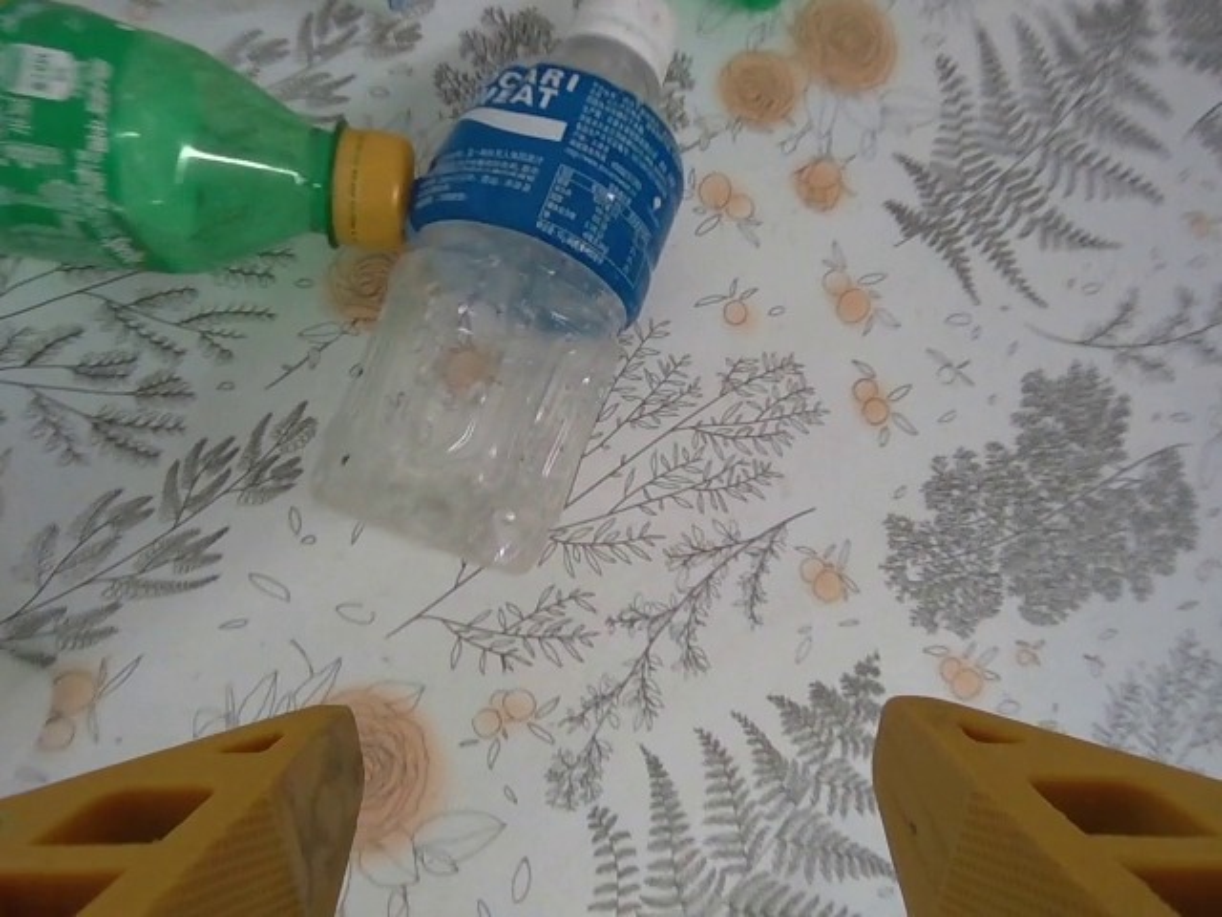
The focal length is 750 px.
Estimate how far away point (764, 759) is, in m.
0.234
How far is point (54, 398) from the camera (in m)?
0.206
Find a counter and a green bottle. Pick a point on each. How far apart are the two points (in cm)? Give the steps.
Counter: pixel (1070, 495), depth ≈ 26.7 cm
Green bottle: pixel (146, 163), depth ≈ 16.6 cm
Difference in the image plane ≈ 28.1 cm
Depth difference = 26.7 - 16.6 = 10.1 cm
Total distance = sqrt(difference in the image plane^2 + depth difference^2) = sqrt(28.1^2 + 10.1^2) = 29.9 cm
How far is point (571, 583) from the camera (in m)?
0.229
